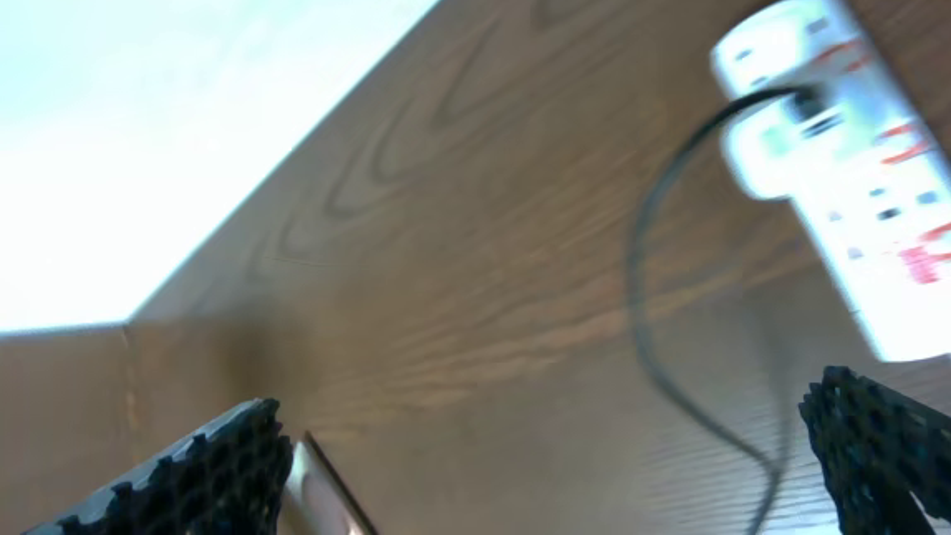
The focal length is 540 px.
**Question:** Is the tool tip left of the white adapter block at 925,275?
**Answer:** Yes.

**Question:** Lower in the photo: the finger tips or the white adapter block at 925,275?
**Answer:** The finger tips.

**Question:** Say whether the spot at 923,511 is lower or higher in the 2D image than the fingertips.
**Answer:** Lower.

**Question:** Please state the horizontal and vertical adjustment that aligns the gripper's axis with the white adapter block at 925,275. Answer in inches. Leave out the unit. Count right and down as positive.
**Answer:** 7.7, 2.2

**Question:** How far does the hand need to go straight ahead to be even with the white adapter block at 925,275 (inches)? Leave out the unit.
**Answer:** 6.3

